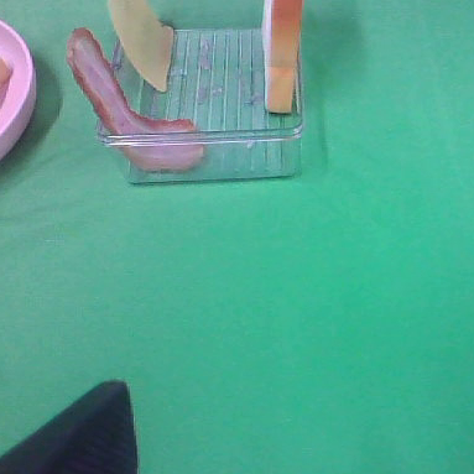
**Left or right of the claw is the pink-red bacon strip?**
left

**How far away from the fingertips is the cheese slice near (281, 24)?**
13.3 inches

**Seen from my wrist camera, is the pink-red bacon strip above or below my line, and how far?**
up 1.6 inches

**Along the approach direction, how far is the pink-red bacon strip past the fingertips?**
12.1 inches

